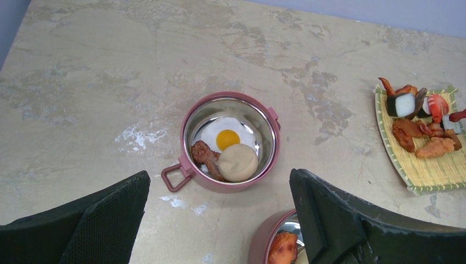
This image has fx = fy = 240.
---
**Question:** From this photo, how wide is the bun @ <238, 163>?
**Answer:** 2 in

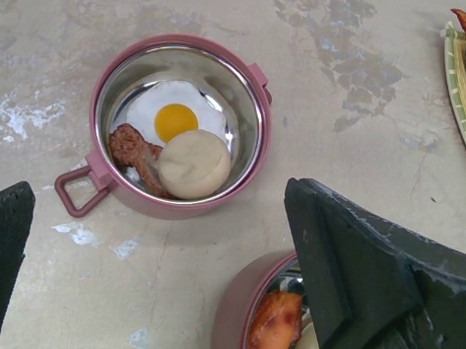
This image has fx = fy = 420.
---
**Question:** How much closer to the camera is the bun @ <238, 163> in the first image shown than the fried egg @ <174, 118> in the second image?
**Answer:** 2 in

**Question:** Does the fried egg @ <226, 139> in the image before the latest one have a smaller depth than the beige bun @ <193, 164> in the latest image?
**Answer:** no

